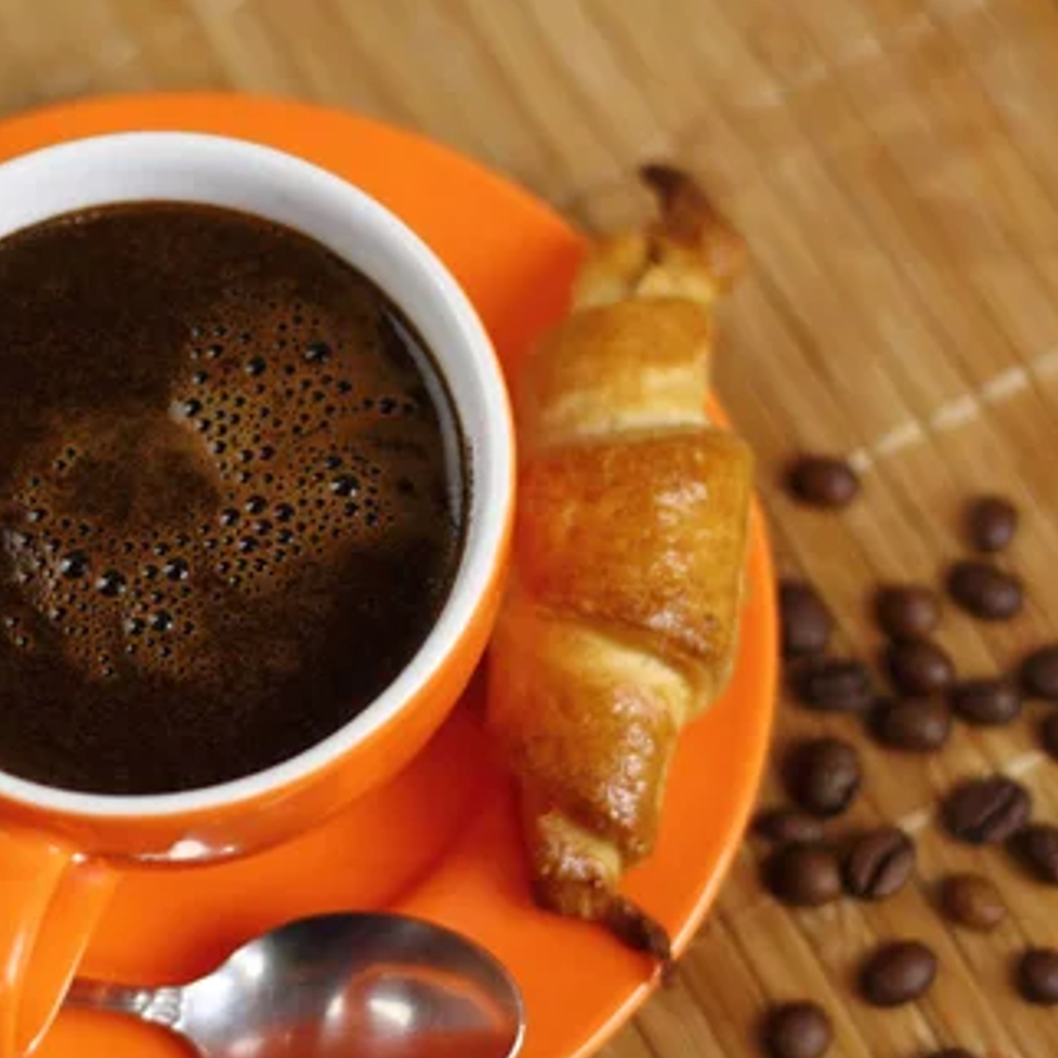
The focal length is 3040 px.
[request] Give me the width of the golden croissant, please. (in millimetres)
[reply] about 28 mm
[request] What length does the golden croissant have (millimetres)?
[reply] about 92 mm
